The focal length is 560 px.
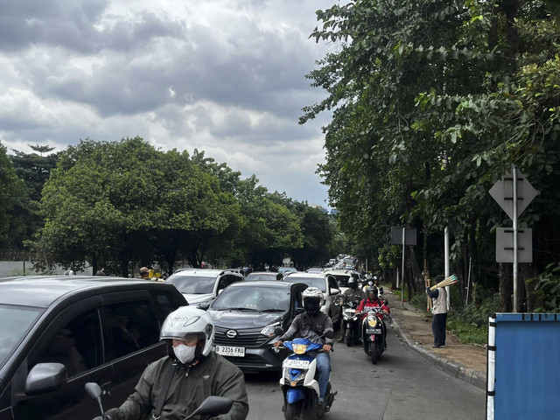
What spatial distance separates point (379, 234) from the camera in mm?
31812

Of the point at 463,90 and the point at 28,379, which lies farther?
the point at 463,90

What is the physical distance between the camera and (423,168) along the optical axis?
69.5 ft

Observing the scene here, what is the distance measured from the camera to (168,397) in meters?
3.04

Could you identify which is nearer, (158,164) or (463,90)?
(463,90)

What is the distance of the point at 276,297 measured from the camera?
10555mm

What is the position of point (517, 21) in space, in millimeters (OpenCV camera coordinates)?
(4695, -3726, 11000)

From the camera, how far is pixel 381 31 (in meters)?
11.5

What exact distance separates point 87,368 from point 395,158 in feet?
25.3

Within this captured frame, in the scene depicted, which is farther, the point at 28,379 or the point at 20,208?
the point at 20,208

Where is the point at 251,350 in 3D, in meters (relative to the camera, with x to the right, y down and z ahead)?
(-0.45, 2.25, 8.91)

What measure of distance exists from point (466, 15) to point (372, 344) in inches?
279

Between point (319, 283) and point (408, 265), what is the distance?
1767 cm

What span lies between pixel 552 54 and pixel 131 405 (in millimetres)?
10549

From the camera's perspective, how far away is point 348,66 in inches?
495

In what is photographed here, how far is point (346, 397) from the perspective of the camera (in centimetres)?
823

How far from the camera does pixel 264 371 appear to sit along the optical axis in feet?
30.5

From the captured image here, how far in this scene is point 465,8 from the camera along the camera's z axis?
37.7 feet

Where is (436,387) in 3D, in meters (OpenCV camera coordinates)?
(2.58, 2.92, 9.18)

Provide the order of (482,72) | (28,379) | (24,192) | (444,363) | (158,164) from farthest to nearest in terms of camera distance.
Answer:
(24,192) → (158,164) → (482,72) → (444,363) → (28,379)

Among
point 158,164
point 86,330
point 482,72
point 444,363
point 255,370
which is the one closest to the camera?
point 86,330

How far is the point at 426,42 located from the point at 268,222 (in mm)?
62192

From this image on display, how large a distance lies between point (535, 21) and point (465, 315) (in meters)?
9.48
